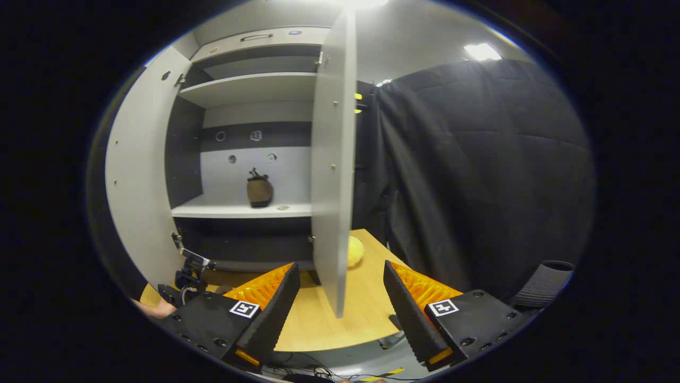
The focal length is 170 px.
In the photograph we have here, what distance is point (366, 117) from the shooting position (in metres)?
1.219

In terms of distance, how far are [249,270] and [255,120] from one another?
0.643 m

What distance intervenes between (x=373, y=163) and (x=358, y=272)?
893 mm

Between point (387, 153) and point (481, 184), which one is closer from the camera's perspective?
point (481, 184)

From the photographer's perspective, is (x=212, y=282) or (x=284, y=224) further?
(x=284, y=224)

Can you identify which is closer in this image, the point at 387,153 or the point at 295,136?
the point at 295,136

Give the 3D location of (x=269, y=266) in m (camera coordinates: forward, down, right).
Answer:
(0.443, 0.245, -0.217)

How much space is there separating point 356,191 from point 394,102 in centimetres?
84.9

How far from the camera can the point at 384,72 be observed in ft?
3.972

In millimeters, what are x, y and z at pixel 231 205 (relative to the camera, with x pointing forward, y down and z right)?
(498, 38, -379)

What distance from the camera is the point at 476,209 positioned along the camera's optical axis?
62.2 cm

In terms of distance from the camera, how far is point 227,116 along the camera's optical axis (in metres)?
0.533

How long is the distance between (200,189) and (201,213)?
11.65 inches

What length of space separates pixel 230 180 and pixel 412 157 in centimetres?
101.7

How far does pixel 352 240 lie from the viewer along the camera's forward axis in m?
0.709

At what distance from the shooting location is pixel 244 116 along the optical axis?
56.1cm

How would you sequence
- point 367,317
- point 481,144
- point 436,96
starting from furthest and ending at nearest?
point 436,96, point 481,144, point 367,317

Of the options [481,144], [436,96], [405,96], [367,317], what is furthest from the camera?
[405,96]

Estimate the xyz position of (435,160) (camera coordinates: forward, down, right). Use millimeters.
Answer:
(830, -223, 537)

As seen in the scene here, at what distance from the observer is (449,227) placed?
0.754 meters

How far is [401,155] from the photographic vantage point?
3.501 feet

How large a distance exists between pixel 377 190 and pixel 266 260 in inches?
36.77

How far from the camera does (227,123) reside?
1.778 ft
